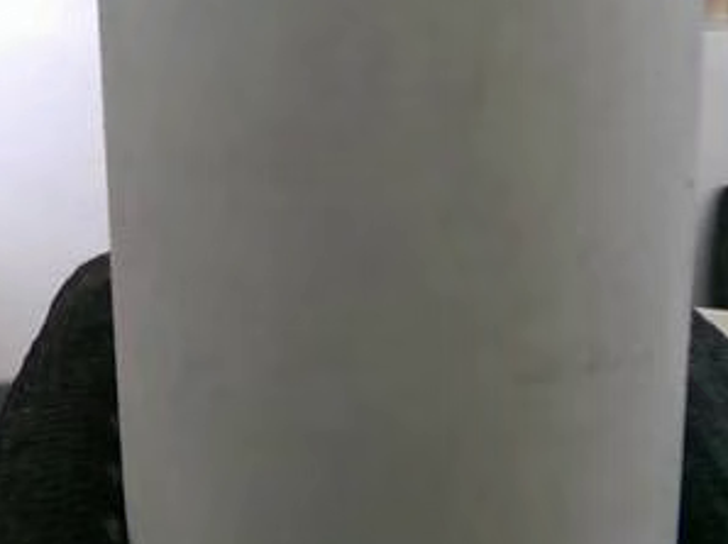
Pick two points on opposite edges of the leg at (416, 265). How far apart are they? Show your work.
Real size ≈ 3.4 cm
Edges: (113, 265), (692, 265)
Size in the image = 692 − 113 = 579 px
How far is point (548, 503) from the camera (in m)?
0.054
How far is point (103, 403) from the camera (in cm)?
6.6
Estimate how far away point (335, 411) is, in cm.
5.3
